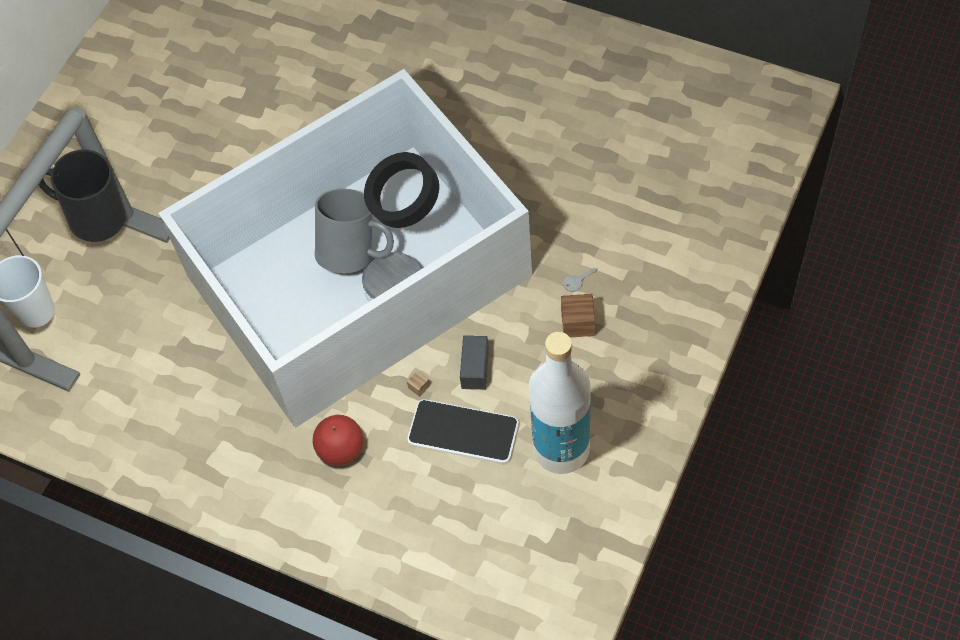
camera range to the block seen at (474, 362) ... 2.00 m.
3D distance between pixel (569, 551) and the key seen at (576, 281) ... 0.40 m.
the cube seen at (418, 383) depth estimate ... 2.01 m.
